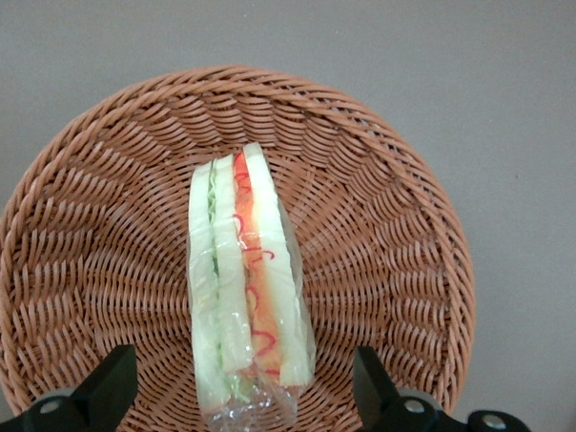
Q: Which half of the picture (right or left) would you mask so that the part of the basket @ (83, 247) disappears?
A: left
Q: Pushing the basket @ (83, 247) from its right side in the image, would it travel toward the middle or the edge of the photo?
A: the edge
